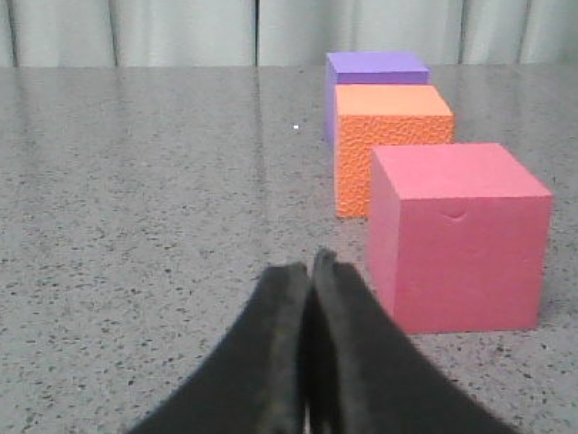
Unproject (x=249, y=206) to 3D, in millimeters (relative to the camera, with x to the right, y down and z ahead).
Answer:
(-23, -6, 403)

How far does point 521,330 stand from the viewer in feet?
0.95

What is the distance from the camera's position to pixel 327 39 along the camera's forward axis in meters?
0.72

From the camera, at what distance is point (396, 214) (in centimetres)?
27.4

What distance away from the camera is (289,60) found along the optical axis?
0.72 metres

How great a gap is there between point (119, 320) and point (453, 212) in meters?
0.14

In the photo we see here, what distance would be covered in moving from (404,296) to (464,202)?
0.150ft

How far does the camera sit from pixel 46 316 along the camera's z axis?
0.996ft

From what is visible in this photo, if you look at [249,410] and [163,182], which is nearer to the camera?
[249,410]

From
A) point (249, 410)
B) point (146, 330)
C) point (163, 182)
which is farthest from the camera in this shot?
point (163, 182)

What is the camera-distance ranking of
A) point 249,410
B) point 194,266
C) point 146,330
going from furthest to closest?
1. point 194,266
2. point 146,330
3. point 249,410

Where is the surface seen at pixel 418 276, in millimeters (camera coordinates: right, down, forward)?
(51, 23, 278)

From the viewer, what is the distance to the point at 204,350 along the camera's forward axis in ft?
0.92

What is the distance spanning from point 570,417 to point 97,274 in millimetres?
210

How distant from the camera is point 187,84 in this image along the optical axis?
65.7 cm

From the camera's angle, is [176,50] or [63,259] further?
[176,50]

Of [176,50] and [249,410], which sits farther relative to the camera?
[176,50]

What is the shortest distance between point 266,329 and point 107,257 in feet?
0.88

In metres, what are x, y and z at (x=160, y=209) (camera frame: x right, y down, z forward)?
(-0.073, -0.005, 0.400)

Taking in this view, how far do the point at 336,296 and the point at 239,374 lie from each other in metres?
0.03

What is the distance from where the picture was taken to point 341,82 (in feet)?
1.48

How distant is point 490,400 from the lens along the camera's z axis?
0.834 feet

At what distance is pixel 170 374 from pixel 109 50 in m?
0.52
